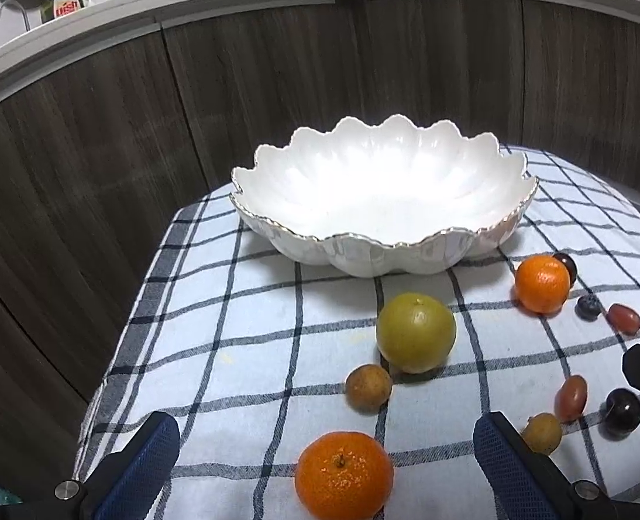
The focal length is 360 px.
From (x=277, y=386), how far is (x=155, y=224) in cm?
43.9

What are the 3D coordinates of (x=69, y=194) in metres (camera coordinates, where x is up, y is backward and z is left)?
(0.109, -0.424, 0.361)

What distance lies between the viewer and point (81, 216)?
44.8 centimetres

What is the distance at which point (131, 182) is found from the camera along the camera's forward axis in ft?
1.627

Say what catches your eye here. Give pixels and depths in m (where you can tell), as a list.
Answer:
- blueberry (588, 307): 0.209 m
- dark round fruit (567, 264): 0.237 m
- cloth (224, 360): 0.237 m
- small brown fruit (369, 387): 0.181 m
- white scalloped bowl (472, 249)
- dish soap bottle (64, 4)

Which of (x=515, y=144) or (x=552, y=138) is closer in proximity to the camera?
(x=552, y=138)

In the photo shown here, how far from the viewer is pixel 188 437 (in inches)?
7.35

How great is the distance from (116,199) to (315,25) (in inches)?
20.30

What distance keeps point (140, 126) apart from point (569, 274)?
22.42 inches

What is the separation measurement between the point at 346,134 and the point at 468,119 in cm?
37.0

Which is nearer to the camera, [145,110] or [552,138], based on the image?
[145,110]

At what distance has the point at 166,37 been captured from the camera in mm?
446

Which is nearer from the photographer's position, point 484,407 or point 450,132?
point 484,407

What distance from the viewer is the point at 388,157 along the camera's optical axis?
0.423 m

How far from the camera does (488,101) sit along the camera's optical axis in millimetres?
593

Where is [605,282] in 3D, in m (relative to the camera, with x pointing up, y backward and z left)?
(-0.009, -0.236, -0.244)

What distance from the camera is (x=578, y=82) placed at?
44.0 centimetres

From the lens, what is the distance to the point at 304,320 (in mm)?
258
